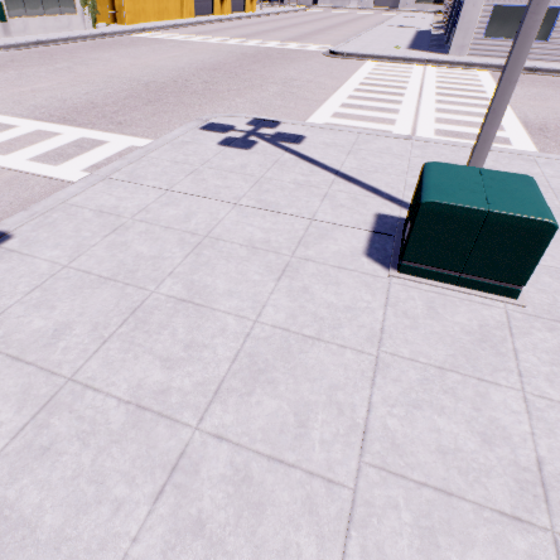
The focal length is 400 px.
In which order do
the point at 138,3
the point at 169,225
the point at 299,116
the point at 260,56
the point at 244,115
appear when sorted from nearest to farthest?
the point at 169,225 → the point at 244,115 → the point at 299,116 → the point at 260,56 → the point at 138,3

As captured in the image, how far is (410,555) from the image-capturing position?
8.58ft

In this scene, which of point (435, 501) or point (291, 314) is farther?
point (291, 314)

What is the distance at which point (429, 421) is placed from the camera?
347 cm

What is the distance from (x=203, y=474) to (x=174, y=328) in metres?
1.59

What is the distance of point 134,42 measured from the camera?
2523 cm

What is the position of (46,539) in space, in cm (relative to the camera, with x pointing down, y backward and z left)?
(164, -236, 148)

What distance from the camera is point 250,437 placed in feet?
10.3

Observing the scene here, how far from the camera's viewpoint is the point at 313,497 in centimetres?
283

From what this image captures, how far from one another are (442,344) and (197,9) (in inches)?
1968

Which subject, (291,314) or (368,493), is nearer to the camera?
(368,493)

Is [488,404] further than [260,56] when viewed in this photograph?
No

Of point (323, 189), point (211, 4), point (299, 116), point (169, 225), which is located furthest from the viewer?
point (211, 4)

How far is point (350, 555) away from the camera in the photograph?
2.56 m

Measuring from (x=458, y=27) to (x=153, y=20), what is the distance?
26.2 m

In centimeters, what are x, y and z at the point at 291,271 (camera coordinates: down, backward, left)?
(-10, -509, -12)

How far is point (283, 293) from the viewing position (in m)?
4.71

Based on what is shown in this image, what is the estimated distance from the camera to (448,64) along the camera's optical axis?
2247 centimetres

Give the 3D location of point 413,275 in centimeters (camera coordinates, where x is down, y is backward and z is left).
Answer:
(-5, -517, -159)

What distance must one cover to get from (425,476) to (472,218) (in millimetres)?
2773

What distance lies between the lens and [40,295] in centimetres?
422

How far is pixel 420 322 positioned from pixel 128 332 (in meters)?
3.07

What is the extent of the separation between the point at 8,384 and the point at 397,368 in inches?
138
